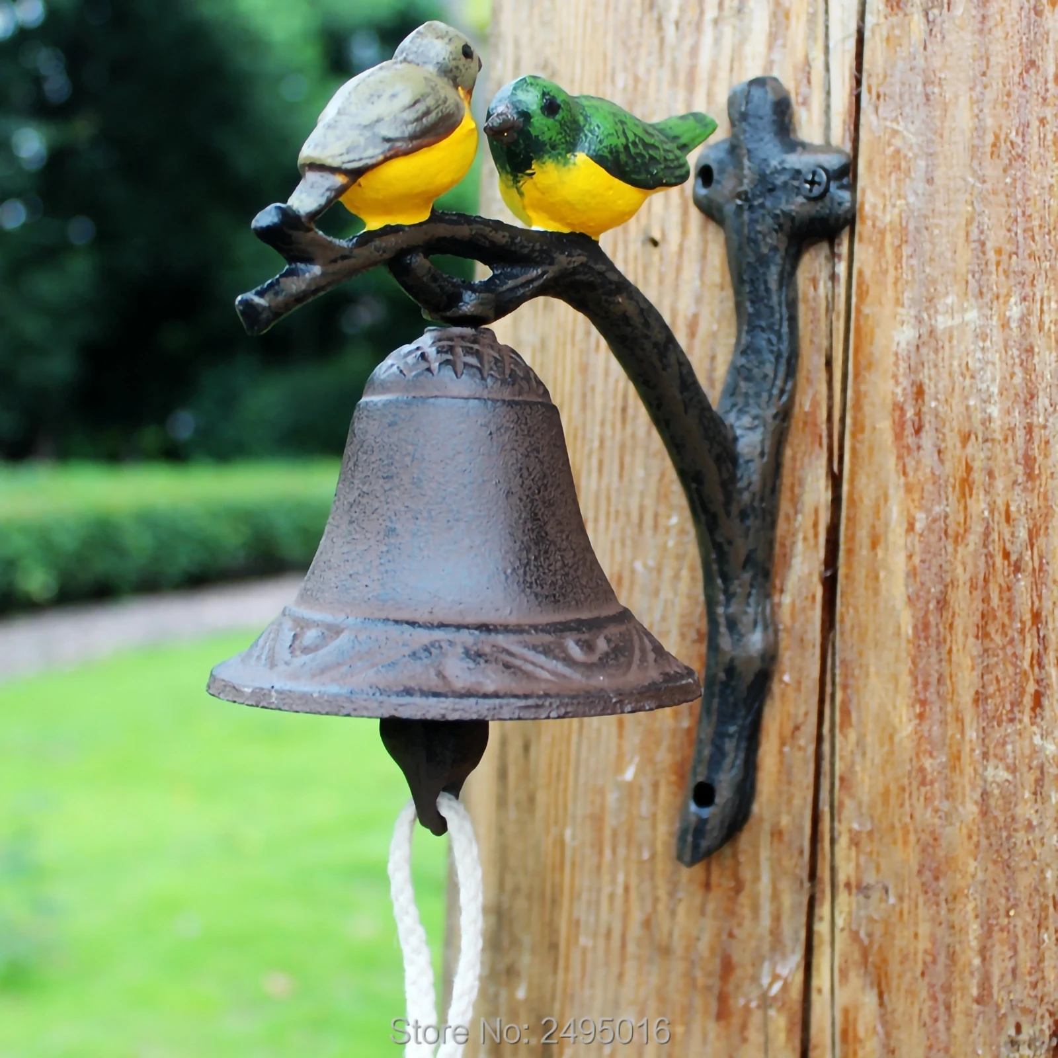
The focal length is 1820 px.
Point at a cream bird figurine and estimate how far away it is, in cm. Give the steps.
Position in the image: (394, 133)
Edges: (309, 220), (470, 42)
Apparent size = sqrt((470 - 309)^2 + (220 - 42)^2) = 240 px
True size ≈ 5.0 cm
Depth = focal length * true size / apparent size = 1820 * 5.0 / 240 = 37.9 cm
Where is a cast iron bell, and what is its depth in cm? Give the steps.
Position in the image: (454, 574)
Edges: (442, 832), (467, 328)
Apparent size = sqrt((467 - 442)^2 + (832 - 328)^2) = 505 px
True size ≈ 11.4 cm
Depth = focal length * true size / apparent size = 1820 * 11.4 / 505 = 41.1 cm
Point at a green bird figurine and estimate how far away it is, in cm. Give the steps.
Position in the image: (582, 156)
Edges: (489, 147), (690, 168)
Apparent size = sqrt((690 - 489)^2 + (168 - 147)^2) = 202 px
True size ≈ 4.7 cm
Depth = focal length * true size / apparent size = 1820 * 4.7 / 202 = 42.3 cm
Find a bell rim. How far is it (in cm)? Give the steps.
Position in the image: (460, 705)
Edges: (215, 696), (697, 696)
Apparent size = 697 - 215 = 482 px
True size ≈ 10.1 cm
Depth = focal length * true size / apparent size = 1820 * 10.1 / 482 = 38.1 cm
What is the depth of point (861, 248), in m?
0.470
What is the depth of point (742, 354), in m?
0.478
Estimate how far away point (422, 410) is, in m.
0.421
